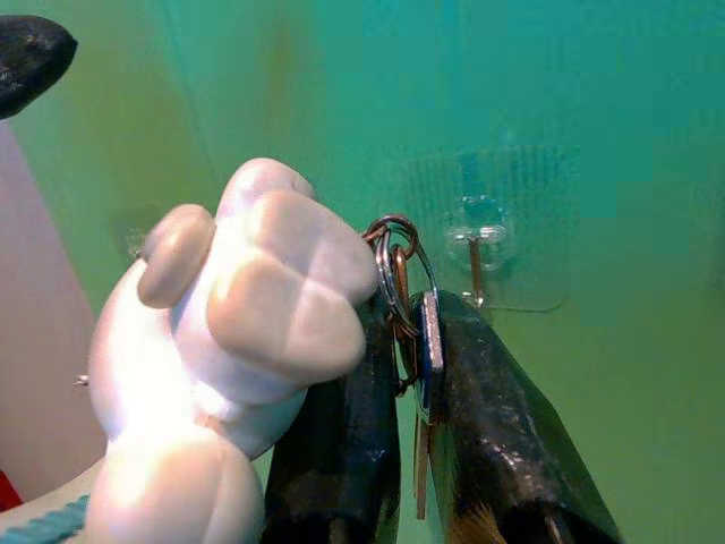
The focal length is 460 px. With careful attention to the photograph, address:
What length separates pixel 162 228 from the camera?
2.62 inches

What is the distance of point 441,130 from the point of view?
0.471 feet

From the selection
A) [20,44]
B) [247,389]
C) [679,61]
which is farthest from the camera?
[20,44]

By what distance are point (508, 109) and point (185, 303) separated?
107mm

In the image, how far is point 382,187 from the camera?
162mm

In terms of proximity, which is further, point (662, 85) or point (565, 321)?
point (565, 321)

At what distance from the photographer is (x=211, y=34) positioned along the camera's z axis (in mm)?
172

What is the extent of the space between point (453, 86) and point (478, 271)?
60 mm

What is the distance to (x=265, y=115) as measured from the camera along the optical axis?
0.573 ft

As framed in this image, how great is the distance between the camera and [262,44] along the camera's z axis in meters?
0.163

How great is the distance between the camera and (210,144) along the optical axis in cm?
19.5

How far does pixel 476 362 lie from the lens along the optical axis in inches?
2.76

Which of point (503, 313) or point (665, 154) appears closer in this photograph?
point (665, 154)

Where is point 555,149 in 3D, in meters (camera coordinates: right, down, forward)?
(0.054, -0.033, 0.129)

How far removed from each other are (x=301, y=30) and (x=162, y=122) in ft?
0.286

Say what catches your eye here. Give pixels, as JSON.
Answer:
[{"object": "key ring", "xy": [394, 244]}, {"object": "white figurine charm", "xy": [237, 328]}]

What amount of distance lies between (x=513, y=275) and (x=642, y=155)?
50 mm

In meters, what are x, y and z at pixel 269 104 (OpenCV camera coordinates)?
(-0.035, -0.060, 0.172)
